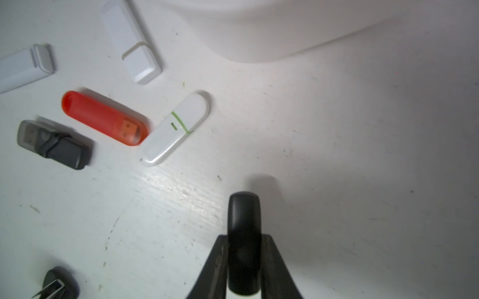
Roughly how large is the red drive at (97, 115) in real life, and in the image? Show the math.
True size: about 6.3 cm
Edge pixels: (62, 98), (144, 138)
Size in the image = sqrt((144 - 62)^2 + (138 - 98)^2) = 91 px
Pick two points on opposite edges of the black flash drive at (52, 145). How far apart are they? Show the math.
True size: about 2.0 cm
Edge pixels: (48, 158), (58, 130)
Size in the image = sqrt((58 - 48)^2 + (158 - 130)^2) = 30 px
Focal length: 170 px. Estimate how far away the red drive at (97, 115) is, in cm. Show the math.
Distance from the camera = focal length * true size / size in the image = 170 * 6.3 / 91 = 11.8 cm
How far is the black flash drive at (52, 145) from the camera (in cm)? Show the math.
Distance from the camera = focal length * true size / size in the image = 170 * 2.0 / 30 = 11.3 cm
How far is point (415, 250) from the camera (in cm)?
10.0
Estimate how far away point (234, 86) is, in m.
0.11
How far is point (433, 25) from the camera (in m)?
0.09
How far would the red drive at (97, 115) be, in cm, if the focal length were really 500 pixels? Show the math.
Distance from the camera = focal length * true size / size in the image = 500 * 6.3 / 91 = 34.6 cm
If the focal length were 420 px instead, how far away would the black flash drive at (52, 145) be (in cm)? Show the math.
Distance from the camera = focal length * true size / size in the image = 420 * 2.0 / 30 = 28.0 cm
